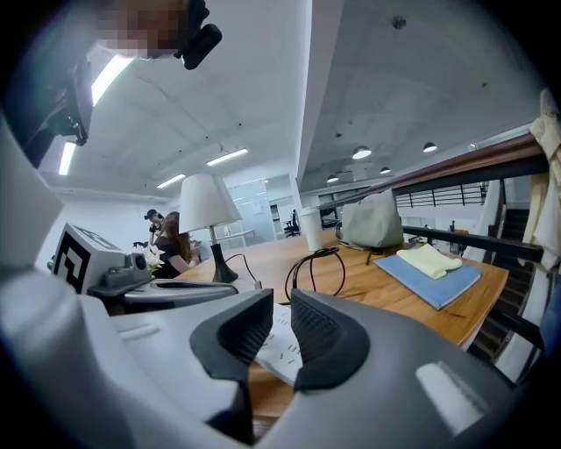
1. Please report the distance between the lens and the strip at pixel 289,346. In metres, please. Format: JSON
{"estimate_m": 0.127}
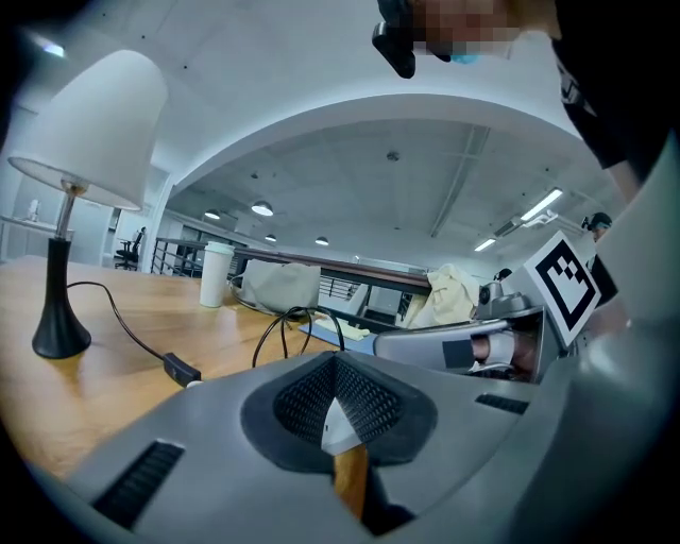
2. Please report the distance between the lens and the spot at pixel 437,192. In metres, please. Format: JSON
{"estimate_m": 3.119}
